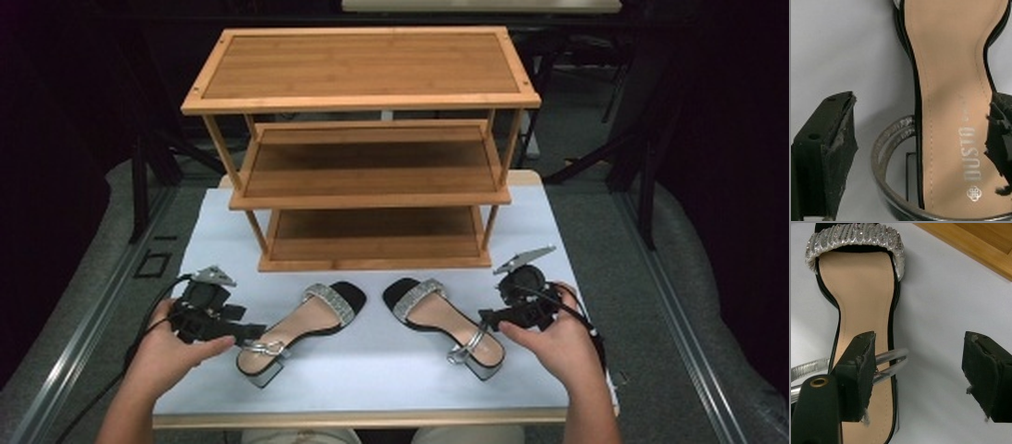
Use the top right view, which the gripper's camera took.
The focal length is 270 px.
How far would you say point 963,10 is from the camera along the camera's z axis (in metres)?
0.19

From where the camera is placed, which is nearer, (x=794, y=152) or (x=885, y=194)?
(x=794, y=152)

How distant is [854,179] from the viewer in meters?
0.17

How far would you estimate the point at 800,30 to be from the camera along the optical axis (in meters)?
0.19

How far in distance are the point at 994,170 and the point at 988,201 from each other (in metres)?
0.01

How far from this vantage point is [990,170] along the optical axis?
5.05 inches

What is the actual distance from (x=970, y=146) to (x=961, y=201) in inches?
1.06

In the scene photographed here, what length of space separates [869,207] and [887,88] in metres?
0.08

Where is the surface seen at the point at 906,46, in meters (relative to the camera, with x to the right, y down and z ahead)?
(0.003, -0.042, 0.179)

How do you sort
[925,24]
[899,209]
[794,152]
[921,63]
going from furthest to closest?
1. [925,24]
2. [921,63]
3. [899,209]
4. [794,152]

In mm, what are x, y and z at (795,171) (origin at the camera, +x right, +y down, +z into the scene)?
(-26, 15, 66)

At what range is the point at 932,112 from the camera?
0.472 feet

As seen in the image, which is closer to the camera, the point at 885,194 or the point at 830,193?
the point at 830,193

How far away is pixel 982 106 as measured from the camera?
0.15 meters

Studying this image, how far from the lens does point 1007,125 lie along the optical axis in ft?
0.29

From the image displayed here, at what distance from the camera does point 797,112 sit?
17.8cm

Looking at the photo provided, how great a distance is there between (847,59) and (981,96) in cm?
9.6

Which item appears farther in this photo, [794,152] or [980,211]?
[980,211]

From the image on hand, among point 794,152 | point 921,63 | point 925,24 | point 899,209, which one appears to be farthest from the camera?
point 925,24

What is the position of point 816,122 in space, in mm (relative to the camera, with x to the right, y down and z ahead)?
(-25, 4, 81)

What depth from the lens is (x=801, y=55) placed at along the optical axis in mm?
187

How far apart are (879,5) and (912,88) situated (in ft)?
0.23
